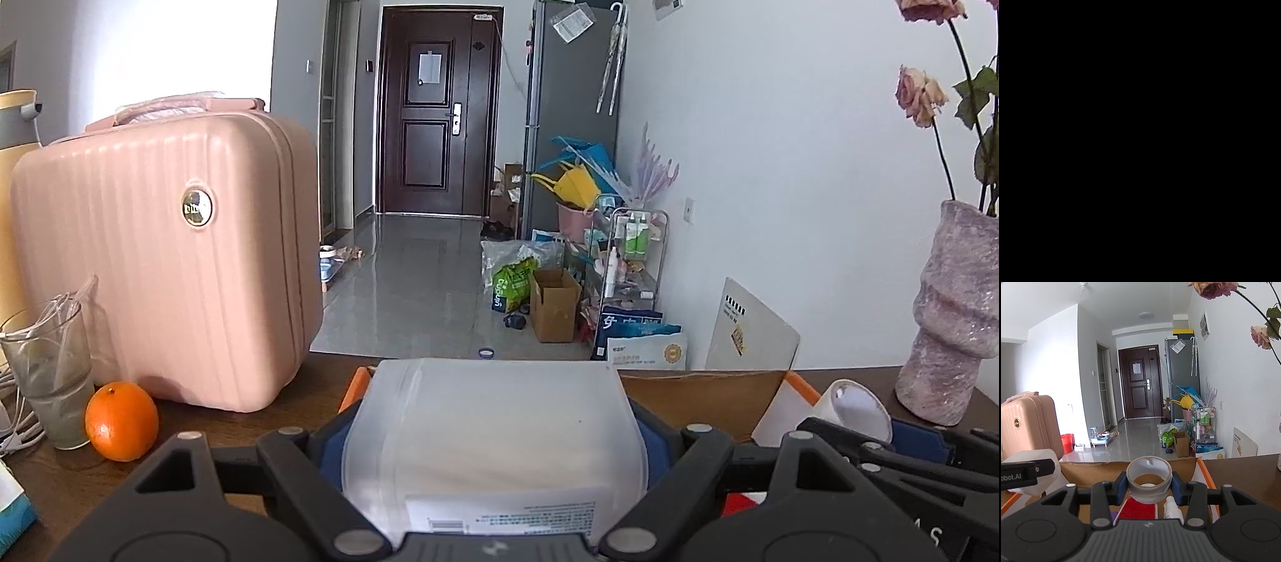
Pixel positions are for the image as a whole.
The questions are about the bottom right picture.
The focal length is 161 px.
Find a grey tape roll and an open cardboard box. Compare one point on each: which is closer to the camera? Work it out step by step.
Grey tape roll: pixel (1148, 494), depth ≈ 12.1 cm
Open cardboard box: pixel (1208, 479), depth ≈ 22.6 cm
Depths: 12.1 < 22.6
Closer to the camera: grey tape roll
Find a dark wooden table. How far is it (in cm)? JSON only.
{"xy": [1256, 487], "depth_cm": 28.1}
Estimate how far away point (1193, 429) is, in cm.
206.2
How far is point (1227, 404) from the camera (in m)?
1.37
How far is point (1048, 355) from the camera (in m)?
2.26
